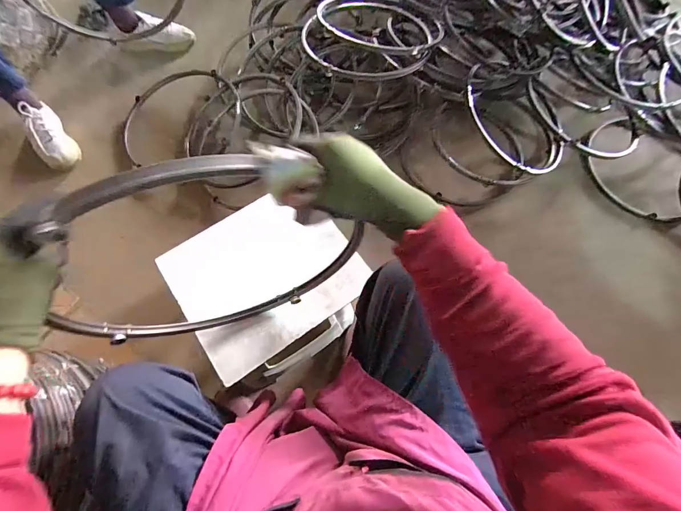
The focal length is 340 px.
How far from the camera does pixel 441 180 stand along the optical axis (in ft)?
3.585

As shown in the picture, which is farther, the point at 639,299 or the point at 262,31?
the point at 262,31

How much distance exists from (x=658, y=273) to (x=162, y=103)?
64.80 inches

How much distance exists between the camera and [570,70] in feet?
3.711

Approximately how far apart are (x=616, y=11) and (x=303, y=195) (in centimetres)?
137.2

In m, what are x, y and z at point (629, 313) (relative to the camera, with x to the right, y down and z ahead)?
(0.948, 0.192, 1.113)

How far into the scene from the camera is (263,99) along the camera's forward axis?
1.108 metres

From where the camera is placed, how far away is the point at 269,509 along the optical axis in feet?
1.265

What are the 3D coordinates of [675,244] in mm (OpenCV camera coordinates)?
(982, -31, 994)

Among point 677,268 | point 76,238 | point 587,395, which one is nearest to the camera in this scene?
point 587,395

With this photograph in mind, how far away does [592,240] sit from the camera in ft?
3.733

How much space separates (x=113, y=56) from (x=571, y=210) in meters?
1.682

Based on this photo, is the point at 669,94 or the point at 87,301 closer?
the point at 87,301

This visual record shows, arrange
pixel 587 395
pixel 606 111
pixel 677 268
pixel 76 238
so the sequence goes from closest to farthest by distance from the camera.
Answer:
1. pixel 587 395
2. pixel 76 238
3. pixel 677 268
4. pixel 606 111

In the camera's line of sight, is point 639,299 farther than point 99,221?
Yes

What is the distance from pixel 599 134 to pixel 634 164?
154 mm

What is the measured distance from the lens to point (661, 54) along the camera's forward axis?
1174 millimetres

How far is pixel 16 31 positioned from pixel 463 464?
5.590 ft

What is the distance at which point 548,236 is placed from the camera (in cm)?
124.7

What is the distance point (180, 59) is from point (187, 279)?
1.060 meters

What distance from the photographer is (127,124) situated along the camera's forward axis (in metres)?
1.098

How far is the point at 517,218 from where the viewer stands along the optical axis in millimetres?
1286

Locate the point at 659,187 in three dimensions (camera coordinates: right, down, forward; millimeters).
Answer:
(1002, -213, 1067)
